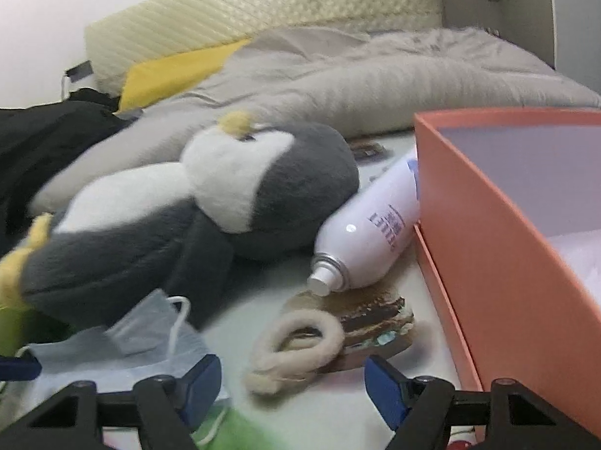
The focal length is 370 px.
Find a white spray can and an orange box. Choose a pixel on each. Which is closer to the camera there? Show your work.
White spray can: pixel (370, 227), depth ≈ 25.7 cm
Orange box: pixel (507, 246), depth ≈ 12.0 cm
Depths: 12.0 < 25.7
Closer to the camera: orange box
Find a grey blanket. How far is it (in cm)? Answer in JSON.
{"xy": [360, 80], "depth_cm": 48.9}
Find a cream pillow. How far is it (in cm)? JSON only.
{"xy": [262, 11], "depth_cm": 142.2}
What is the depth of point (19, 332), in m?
0.258
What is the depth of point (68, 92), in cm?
156.1
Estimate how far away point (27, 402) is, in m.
0.240
